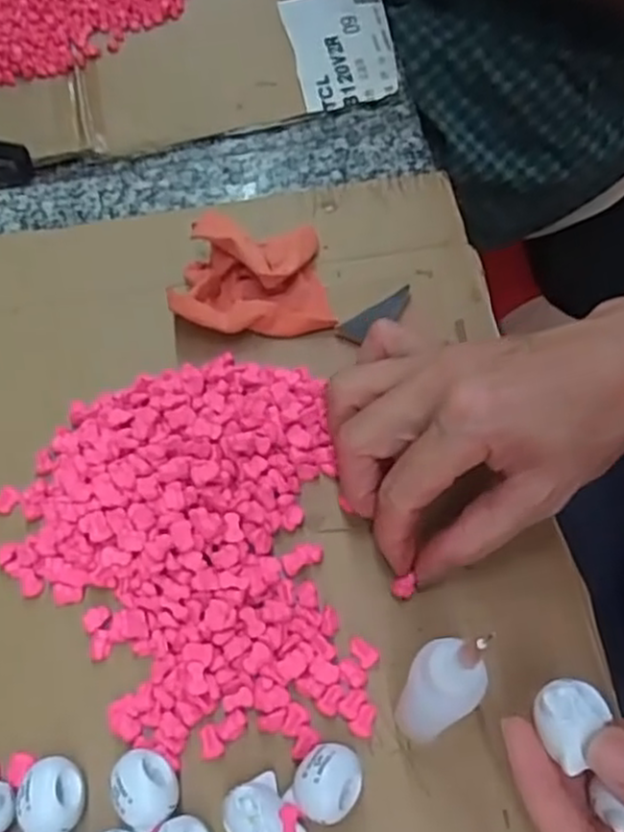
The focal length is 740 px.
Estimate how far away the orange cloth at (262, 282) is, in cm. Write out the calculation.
Endpoints: (167, 295), (327, 295)
Real size: about 7.6 cm
Size in the image = 327 - 167 = 160 px
Distance from the camera = focal length * real size / size in the image = 740 * 7.6 / 160 = 35.1 cm
